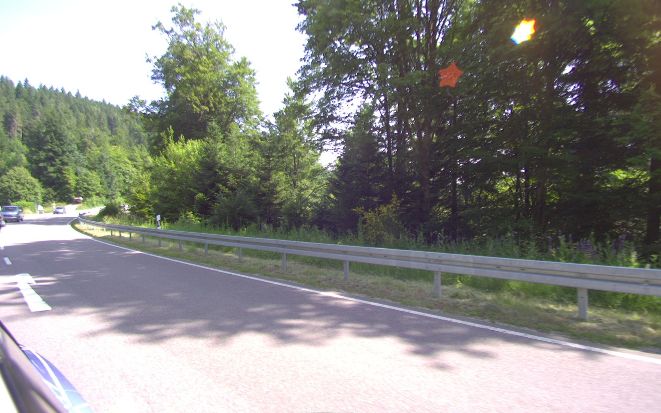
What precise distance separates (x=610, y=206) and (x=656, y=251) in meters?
2.30

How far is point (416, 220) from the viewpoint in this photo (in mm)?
16051

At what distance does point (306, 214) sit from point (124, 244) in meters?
9.01

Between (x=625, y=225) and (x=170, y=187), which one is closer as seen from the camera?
(x=625, y=225)

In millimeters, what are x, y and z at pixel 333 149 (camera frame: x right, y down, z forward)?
(348, -2192, 13992)

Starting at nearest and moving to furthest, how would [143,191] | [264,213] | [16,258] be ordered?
[16,258]
[264,213]
[143,191]

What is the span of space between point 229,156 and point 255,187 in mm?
2865

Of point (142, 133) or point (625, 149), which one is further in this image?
point (142, 133)

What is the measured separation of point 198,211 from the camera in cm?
2480

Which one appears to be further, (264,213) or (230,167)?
(230,167)

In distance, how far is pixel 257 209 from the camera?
2174 cm

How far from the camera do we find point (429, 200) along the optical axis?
15735mm

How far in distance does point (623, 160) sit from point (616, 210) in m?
2.09

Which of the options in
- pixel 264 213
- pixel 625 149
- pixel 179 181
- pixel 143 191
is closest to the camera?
pixel 625 149

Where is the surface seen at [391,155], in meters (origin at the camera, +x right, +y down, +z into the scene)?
(3.94, -2.89, 20.48)

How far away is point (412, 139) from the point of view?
16312 mm

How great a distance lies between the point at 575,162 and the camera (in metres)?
11.6

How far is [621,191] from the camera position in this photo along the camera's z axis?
1063cm

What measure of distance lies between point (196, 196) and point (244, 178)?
3.74 m

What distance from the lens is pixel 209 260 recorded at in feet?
35.2

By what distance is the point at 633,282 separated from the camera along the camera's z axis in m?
4.17

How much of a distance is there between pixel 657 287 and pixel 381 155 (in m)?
15.2

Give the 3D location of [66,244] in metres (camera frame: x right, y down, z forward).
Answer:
(-12.62, 1.85, 16.77)
